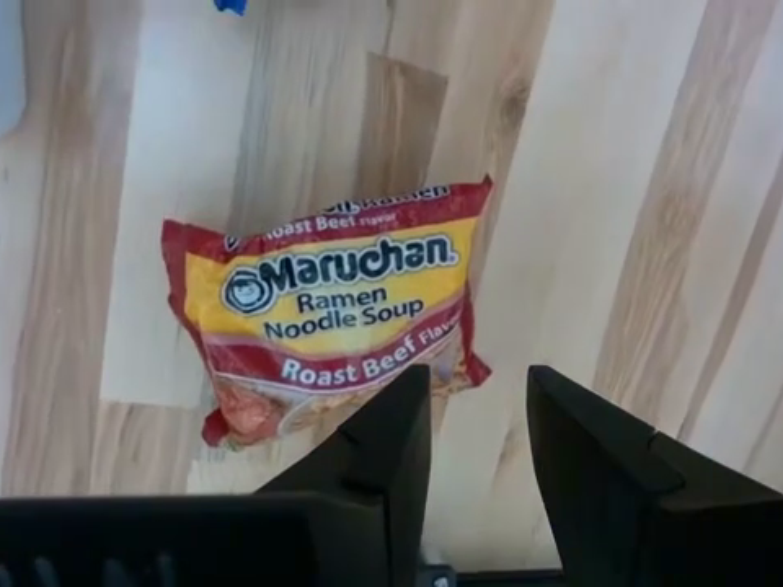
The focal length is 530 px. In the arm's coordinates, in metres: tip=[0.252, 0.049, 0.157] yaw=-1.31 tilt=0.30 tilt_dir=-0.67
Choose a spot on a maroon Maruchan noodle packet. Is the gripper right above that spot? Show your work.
Maroon Maruchan noodle packet: pixel (330, 310)
Going straight down, the gripper lands at: (388, 298)
Gap right in the image ≈ -0.025 m
Gap up in the image ≈ -0.005 m
Image right, in the arm's axes = (cos(yaw), sin(yaw)) = (cos(-1.31), sin(-1.31)) = (0.258, -0.966)
Image up, in the arm's axes = (-sin(yaw), cos(yaw)) = (0.966, 0.258)
Move = gap right × image right + gap up × image up = -0.025 × (0.258, -0.966) + (-0.005) × (0.966, 0.258) = (-0.011, 0.023) m
Goal = tip + move = (0.252, 0.049) + (-0.011, 0.023) = (0.241, 0.072) m
Length of the move = √((-0.011)² + 0.023²) = 0.025 m
Lined up (within 0.02 m)? 0.025 ≥ 0.02, so no
